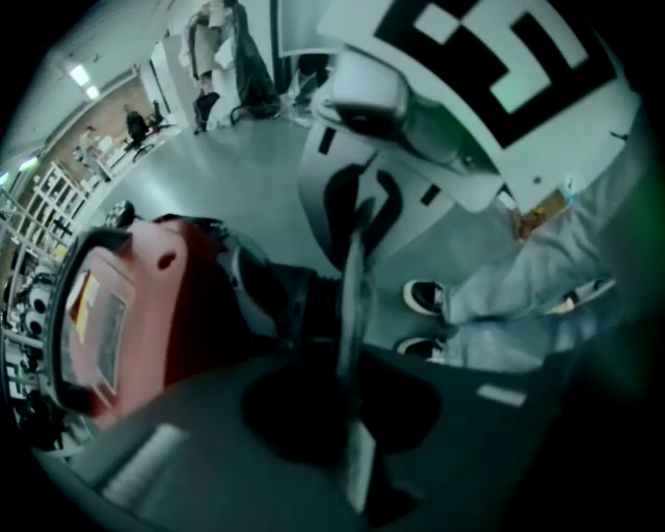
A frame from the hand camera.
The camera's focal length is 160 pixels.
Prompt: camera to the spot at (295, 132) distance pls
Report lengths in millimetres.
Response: around 1009 mm

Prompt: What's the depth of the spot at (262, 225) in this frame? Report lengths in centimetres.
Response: around 64.4 cm

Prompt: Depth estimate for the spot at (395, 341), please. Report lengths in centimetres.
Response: around 46.4 cm

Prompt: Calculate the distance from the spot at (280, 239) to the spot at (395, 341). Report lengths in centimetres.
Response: around 57.3 cm

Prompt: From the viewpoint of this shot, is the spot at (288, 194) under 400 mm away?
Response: no

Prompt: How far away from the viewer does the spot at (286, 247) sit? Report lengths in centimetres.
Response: around 60.6 cm

